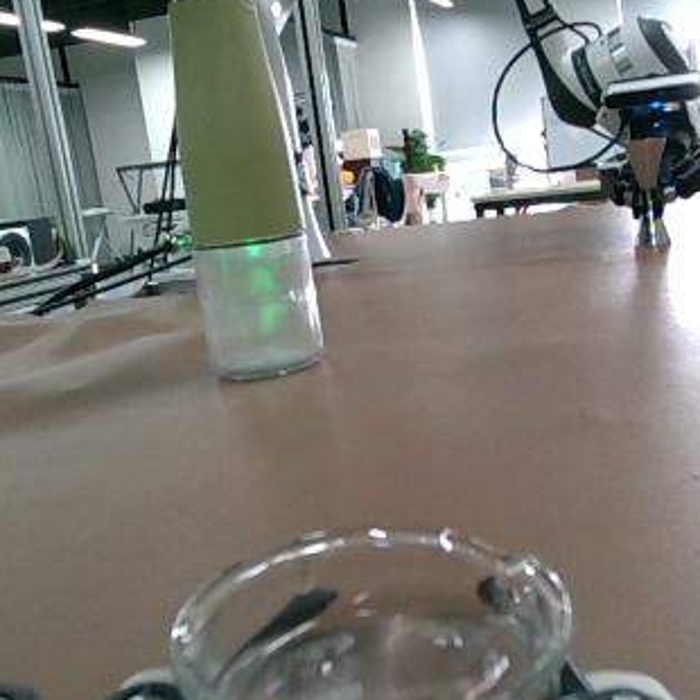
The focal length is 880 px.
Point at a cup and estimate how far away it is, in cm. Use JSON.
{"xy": [369, 671], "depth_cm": 13.4}
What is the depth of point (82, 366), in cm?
62.3
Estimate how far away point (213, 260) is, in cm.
52.4
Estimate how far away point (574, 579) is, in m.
0.240
